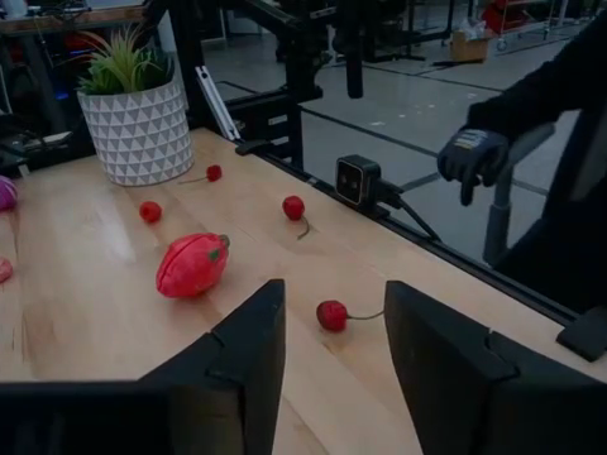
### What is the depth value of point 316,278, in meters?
0.370

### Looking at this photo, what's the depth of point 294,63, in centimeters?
85.5

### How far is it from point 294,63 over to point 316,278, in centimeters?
62.2

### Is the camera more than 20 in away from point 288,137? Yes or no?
yes

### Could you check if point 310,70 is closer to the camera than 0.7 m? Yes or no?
no

